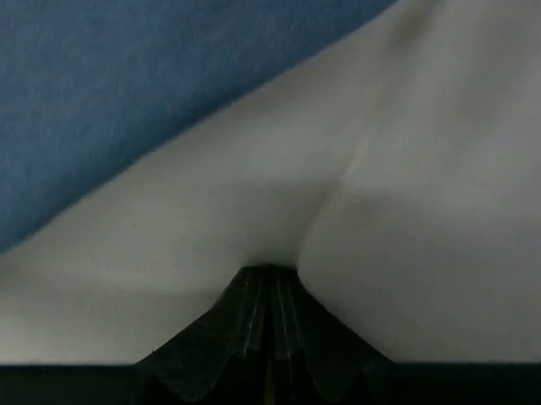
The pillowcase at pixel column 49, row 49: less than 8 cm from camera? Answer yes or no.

no

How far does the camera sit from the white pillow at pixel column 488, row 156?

~12.5 cm

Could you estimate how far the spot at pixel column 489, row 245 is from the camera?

~12.6 cm

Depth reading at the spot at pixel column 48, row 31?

~12.2 cm

